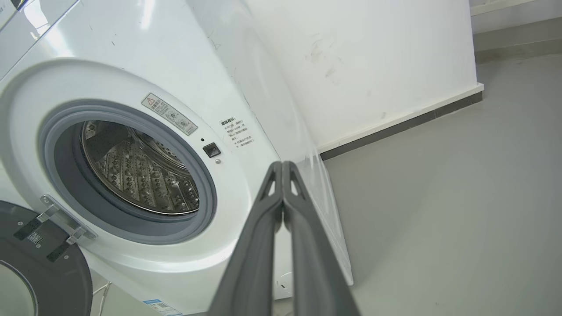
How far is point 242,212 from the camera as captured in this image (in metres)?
0.431

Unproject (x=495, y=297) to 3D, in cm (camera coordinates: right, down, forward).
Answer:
(42.1, 27.9, 39.6)

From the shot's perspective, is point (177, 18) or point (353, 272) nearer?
point (177, 18)

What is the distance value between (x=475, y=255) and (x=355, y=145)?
0.613 m

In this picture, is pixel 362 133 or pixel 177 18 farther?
pixel 362 133

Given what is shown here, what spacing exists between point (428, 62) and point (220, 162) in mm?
881

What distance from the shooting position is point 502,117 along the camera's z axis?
0.736 m

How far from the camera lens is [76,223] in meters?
0.480

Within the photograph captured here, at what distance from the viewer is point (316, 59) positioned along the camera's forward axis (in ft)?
2.774

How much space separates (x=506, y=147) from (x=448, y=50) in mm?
400

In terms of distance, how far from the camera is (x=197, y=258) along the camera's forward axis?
20.66 inches

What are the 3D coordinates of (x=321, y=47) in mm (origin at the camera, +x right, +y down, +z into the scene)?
(155, -412, 823)

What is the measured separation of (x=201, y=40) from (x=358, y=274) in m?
0.626

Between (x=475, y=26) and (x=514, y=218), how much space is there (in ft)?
4.187

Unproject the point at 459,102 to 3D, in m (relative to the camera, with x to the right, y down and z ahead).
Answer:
(0.732, -0.215, 0.864)

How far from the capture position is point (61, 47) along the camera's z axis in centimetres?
26.9

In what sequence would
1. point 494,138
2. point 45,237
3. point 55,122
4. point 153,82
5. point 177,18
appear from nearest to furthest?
1. point 177,18
2. point 153,82
3. point 55,122
4. point 45,237
5. point 494,138

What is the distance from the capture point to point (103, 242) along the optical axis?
1.697ft

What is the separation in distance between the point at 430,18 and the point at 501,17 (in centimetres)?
79.0

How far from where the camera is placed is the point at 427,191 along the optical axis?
0.665 metres

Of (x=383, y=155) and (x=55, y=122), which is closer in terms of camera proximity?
(x=55, y=122)

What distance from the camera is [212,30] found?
10.87 inches

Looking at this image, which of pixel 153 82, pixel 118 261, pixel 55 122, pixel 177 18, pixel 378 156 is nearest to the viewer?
pixel 177 18
